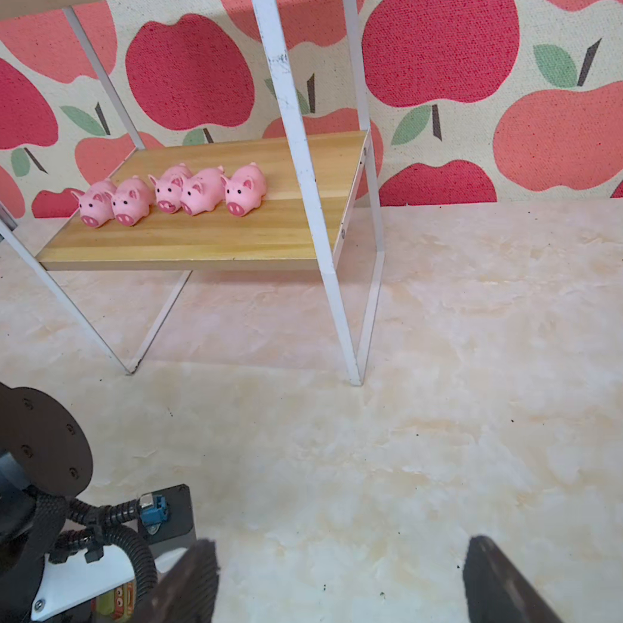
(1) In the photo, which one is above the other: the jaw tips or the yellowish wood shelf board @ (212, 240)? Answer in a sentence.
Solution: The yellowish wood shelf board @ (212, 240) appears above the jaw tips in the photo.
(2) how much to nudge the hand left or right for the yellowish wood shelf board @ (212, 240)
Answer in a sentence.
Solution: With respect to the gripper tips, the lateral displacement of the yellowish wood shelf board @ (212, 240) is 10.5 centimetres left.
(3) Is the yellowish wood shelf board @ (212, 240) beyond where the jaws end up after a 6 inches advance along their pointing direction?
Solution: yes
